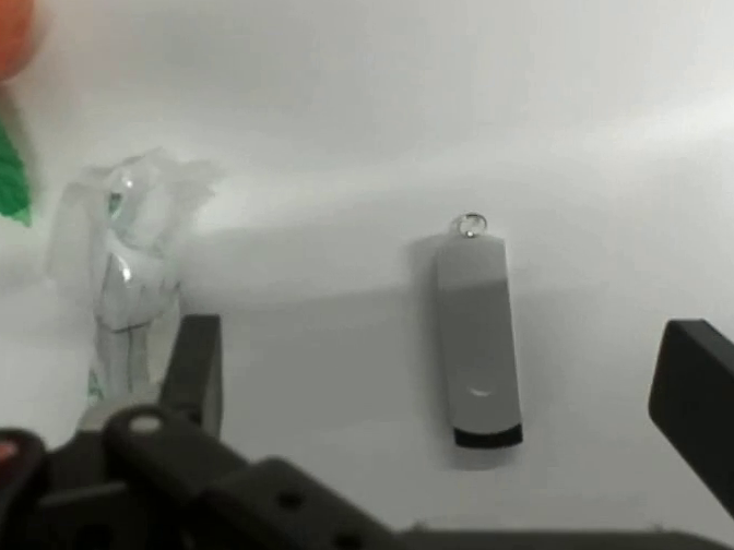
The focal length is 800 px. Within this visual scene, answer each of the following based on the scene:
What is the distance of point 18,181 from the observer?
20.6 centimetres

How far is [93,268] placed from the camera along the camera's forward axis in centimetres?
20.8

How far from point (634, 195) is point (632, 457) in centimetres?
6.6

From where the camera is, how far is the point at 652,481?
0.692 feet

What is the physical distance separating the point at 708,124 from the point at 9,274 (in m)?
0.190

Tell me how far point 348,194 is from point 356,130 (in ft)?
0.054

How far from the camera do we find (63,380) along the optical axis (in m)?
0.232

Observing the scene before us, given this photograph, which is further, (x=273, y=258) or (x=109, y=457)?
(x=273, y=258)

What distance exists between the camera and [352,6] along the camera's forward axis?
20.3cm

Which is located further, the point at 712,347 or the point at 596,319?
the point at 596,319

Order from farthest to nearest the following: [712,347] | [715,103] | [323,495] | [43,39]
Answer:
[43,39], [715,103], [712,347], [323,495]

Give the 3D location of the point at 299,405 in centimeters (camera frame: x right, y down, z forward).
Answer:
(-1.9, 3.7, 22.2)

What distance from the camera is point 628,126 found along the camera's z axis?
199 mm

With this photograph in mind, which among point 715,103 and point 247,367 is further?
point 247,367

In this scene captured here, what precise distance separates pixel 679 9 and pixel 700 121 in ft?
0.085

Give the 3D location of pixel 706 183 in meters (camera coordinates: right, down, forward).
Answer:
(0.079, -0.021, 0.198)

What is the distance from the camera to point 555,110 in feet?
0.657

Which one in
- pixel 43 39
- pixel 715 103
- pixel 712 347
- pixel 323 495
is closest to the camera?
pixel 323 495

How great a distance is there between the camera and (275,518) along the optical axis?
0.086 meters

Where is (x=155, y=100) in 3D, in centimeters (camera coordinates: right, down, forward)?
(-5.7, -4.7, 21.4)

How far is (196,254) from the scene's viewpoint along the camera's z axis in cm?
21.9

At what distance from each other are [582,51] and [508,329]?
0.225 ft

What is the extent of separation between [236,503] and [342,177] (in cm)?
13.3
